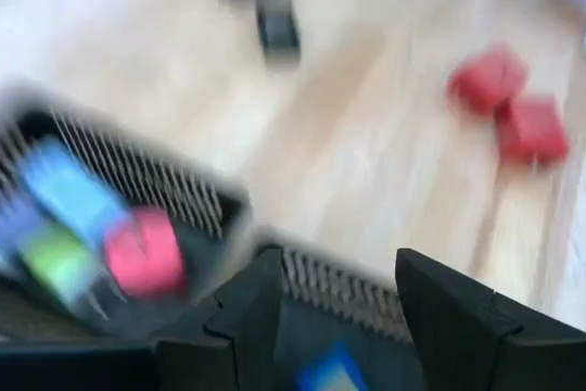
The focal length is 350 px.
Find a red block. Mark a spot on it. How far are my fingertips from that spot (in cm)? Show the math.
Where the fingertips would meet: at (337, 260), depth ≈ 11.0 cm
Red block: at (488, 79), depth ≈ 31.3 cm
Ahead = object depth − fingertip depth = 31.3 − 11.0 = 20.3 cm
Right of the fingertips ≈ 15.5 cm
Down from the fingertips ≈ -12.6 cm
Distance = √(ahead² + right² + down²) = √(20.3² + 15.5² + (-12.6)²) = 28.5 cm
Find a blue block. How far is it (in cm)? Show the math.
Position in the image: (83, 202)
Edges: (52, 214), (89, 173)
Apparent size = √((89 − 52)² + (214 − 173)²) = 55 px
True size ≈ 3.0 cm
Distance from the camera = focal length × true size / apparent size = 350 × 3.0 / 55 = 19.1 cm
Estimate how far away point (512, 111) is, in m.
0.304
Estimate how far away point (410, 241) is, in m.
0.262
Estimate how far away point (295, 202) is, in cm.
26.2
